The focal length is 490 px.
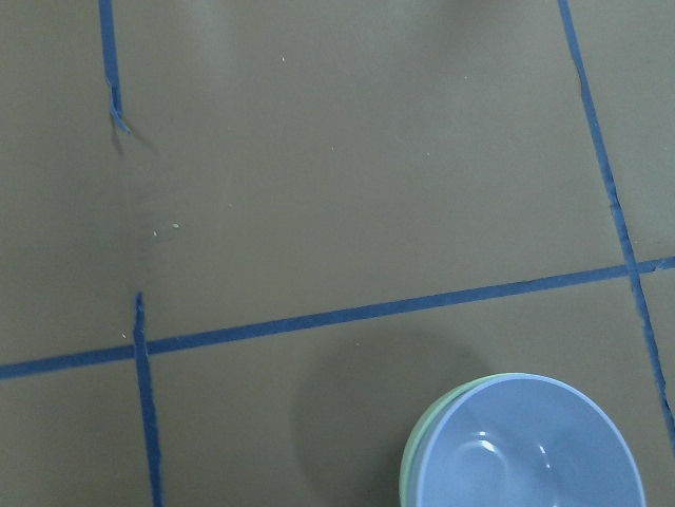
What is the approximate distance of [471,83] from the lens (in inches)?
16.33

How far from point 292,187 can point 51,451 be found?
9.77 inches

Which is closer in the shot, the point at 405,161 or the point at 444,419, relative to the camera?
the point at 444,419

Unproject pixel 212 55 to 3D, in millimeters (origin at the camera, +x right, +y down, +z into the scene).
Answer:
(-98, -157, 384)

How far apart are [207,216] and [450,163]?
7.82 inches

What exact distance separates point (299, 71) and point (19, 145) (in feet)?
0.704

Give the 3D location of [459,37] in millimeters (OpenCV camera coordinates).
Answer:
(104, -187, 419)

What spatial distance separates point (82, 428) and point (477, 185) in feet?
1.128

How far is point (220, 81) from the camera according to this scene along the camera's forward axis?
1.254 feet

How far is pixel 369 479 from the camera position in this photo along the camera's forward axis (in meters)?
0.352

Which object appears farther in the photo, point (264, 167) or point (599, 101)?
point (599, 101)

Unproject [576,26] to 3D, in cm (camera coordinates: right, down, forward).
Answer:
(21.5, -20.6, 44.0)

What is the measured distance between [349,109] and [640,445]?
35.4 centimetres

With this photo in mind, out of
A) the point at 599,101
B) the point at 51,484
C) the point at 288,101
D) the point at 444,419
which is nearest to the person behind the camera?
the point at 444,419

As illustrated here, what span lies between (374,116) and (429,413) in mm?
232

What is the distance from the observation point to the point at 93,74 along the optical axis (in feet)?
1.208

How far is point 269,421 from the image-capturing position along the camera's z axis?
0.348 metres

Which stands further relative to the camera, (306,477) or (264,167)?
(264,167)

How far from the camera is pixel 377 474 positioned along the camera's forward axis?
0.353m

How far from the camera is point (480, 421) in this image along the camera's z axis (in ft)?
1.177

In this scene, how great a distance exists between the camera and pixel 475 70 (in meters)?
0.417

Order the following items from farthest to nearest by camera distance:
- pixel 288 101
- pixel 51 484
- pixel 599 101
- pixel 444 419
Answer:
1. pixel 599 101
2. pixel 288 101
3. pixel 51 484
4. pixel 444 419

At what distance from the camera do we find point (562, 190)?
411 mm
